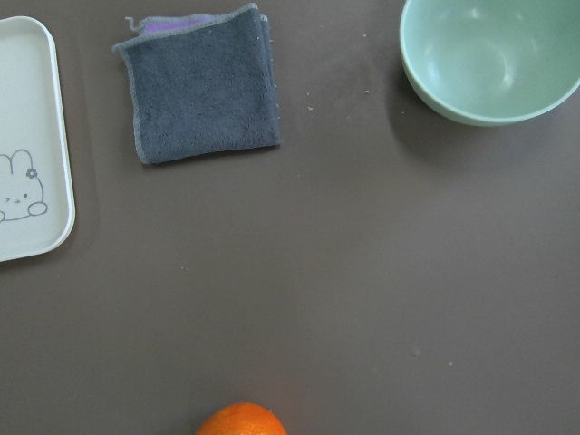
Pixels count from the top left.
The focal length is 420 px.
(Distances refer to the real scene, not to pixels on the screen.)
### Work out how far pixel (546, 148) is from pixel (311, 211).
roughly 205 mm

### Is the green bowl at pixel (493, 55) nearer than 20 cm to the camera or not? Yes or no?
no

